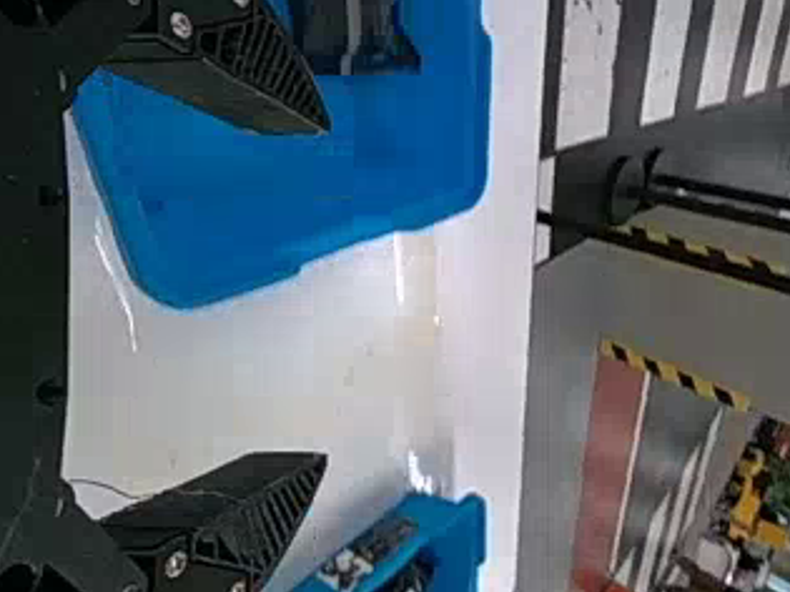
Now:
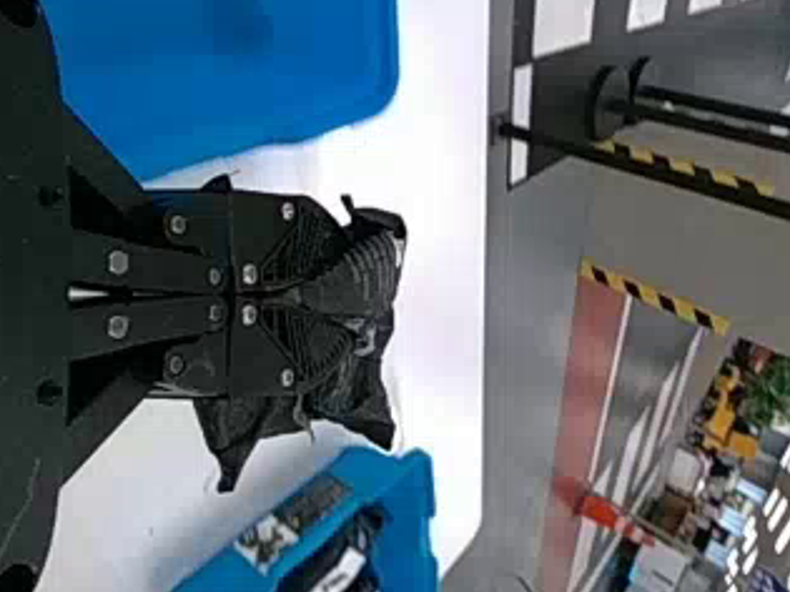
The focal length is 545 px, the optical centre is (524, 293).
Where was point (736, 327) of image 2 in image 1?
[756, 405]
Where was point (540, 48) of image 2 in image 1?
[562, 142]
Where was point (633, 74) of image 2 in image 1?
[647, 163]
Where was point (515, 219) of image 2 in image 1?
[538, 298]
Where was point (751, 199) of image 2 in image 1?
[762, 277]
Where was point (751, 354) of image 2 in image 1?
[774, 438]
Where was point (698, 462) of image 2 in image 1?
[725, 553]
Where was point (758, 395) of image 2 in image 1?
[784, 480]
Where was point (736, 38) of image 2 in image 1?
[742, 130]
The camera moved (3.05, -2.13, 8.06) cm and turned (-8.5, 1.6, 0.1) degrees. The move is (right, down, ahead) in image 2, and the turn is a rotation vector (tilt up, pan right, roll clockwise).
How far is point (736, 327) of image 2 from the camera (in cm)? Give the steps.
In image 1: (756, 405)
Lens distortion: small
Without the rotation = (756, 405) rotated by (8.5, -1.6, -0.1) degrees = (734, 321)
Parallax in y = 321 - 327 = -6 px, too small to triangulate
Estimated depth ≈ 249.8 cm
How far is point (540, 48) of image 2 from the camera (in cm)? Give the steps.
In image 1: (562, 142)
Lens distortion: small
Without the rotation = (562, 142) rotated by (8.5, -1.6, -0.1) degrees = (548, 51)
Parallax in x = 548 - 540 = 8 px, too small to triangulate
Estimated depth ≈ 186.0 cm
